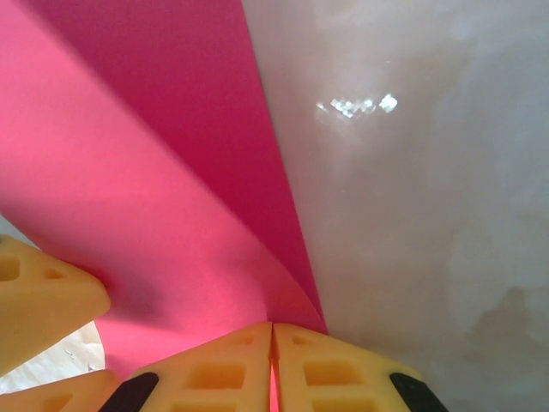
> If you stretched a string from the sheet at 154,172 straight to the point at 71,70, how long would it be? [cm]
3.2 cm.
> Identify whichever of the sheet at 154,172 and the point at 510,282 lies farther from the camera.
The sheet at 154,172.
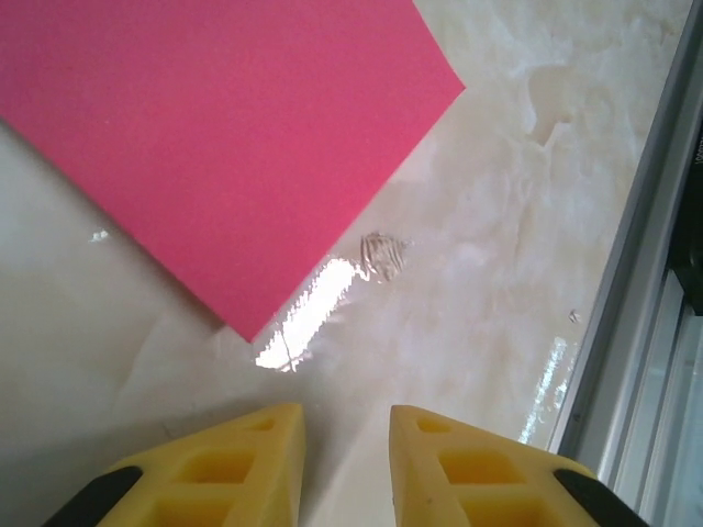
> If you stretched a string from the metal rail at 637,318 straight to the point at 49,135, how long would it be? [cm]
24.8 cm.
> Identify whichever of the paper at 221,144 and the metal rail at 637,318 lies farther from the camera.
The metal rail.
